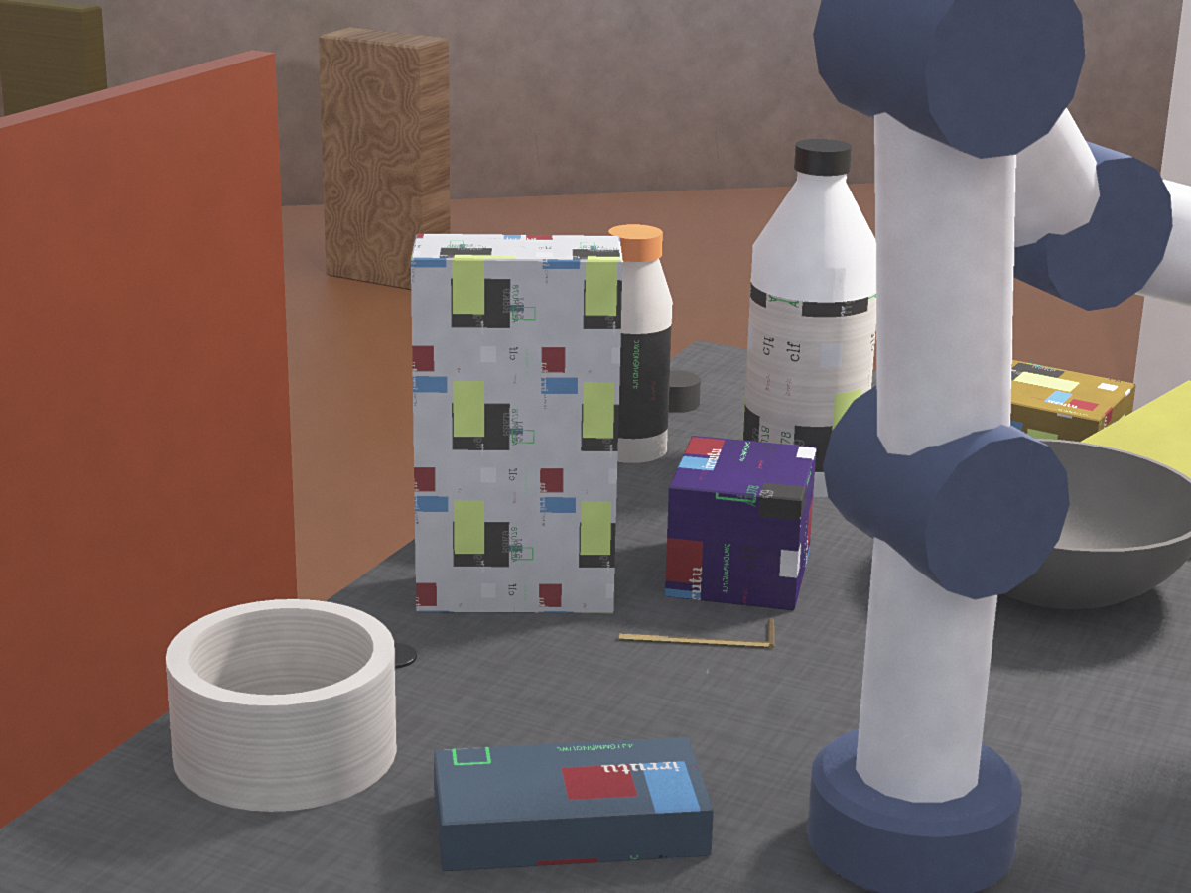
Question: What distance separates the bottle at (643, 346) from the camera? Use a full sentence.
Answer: The range from the camera to the bottle at (643, 346) is 110.5 cm.

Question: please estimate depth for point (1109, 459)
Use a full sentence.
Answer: The depth of point (1109, 459) is 103.1 cm.

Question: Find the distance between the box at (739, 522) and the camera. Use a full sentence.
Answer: The box at (739, 522) sits 94.7 cm from the camera.

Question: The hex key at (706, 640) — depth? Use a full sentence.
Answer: The camera's distance to the hex key at (706, 640) comes out to 92.3 cm.

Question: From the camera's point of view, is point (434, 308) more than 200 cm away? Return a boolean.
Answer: False

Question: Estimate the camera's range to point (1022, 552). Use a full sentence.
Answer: In camera coordinates, point (1022, 552) has a depth of 69.5 cm.

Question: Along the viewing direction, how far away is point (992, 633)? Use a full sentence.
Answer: Measured from the camera, point (992, 633) is 72.3 cm away.

